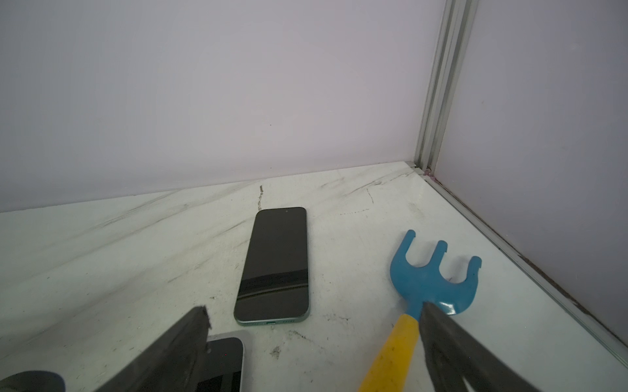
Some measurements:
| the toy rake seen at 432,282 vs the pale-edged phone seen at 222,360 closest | pale-edged phone |
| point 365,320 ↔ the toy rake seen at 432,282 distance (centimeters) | 7 |
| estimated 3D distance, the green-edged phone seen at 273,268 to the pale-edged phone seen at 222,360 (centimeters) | 9 |
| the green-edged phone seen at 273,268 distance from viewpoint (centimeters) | 24 |
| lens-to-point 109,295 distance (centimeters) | 23 |
